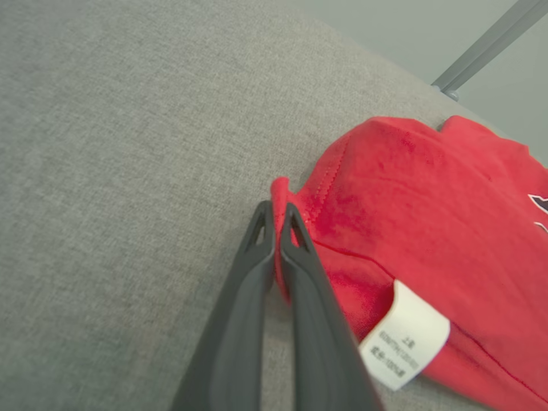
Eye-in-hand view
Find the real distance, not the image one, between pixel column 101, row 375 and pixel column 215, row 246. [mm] around 60mm
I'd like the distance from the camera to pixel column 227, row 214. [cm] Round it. around 13cm
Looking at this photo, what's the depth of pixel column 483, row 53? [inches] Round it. around 20in
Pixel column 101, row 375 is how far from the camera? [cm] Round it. around 9cm
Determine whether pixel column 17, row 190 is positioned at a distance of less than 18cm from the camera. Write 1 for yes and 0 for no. 1
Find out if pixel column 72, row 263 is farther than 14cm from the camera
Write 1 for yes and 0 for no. 0
